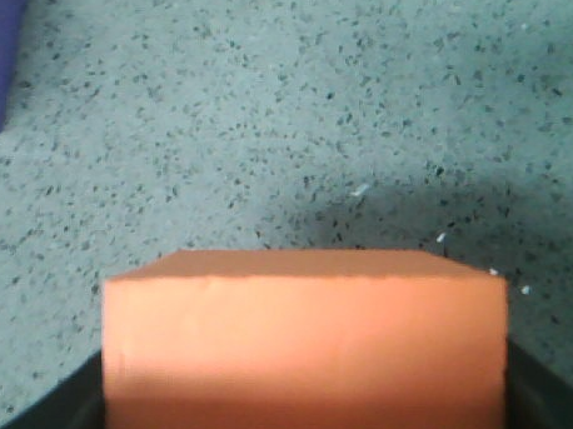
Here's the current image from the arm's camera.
Prompt: Find the distance between pixel (544, 10) and the camera. Use mm. Digits only.
Response: 186

Prompt: depth of pixel (60, 84)
Use mm. Digits only.
Response: 217

Prompt: Can you measure pixel (303, 300) to pixel (60, 84) in mm? Digits only.
Response: 164

Prompt: Camera distance of pixel (299, 160) in mm? Digits only.
Response: 197

Prompt: Pixel (325, 58) is how far from the camera in mm? Digits only.
Response: 199

